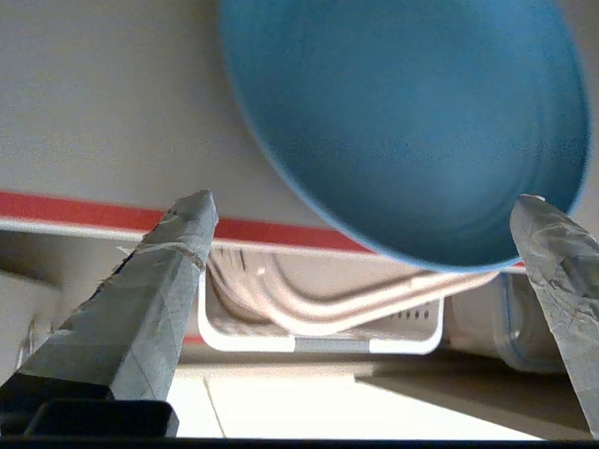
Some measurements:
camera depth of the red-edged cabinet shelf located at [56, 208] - 14.5 cm.
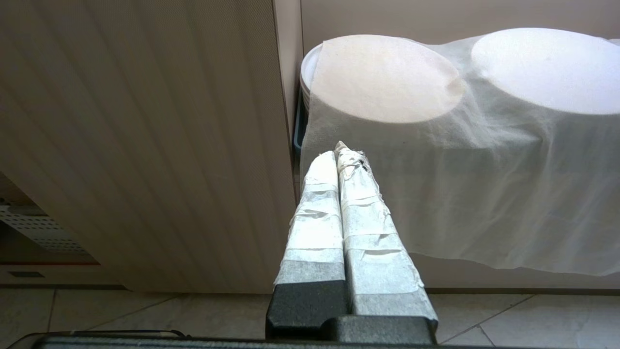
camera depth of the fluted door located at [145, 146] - 39.1 cm.
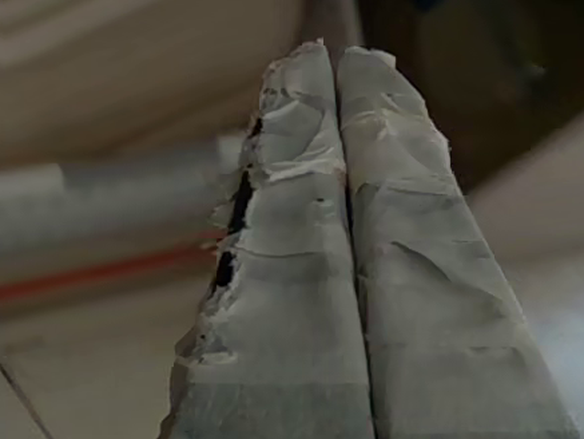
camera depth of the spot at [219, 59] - 44.0 cm.
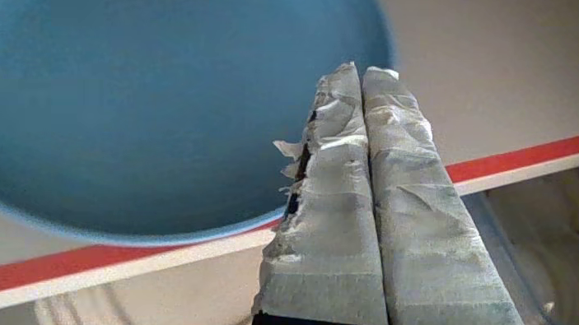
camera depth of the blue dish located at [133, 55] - 24.3 cm.
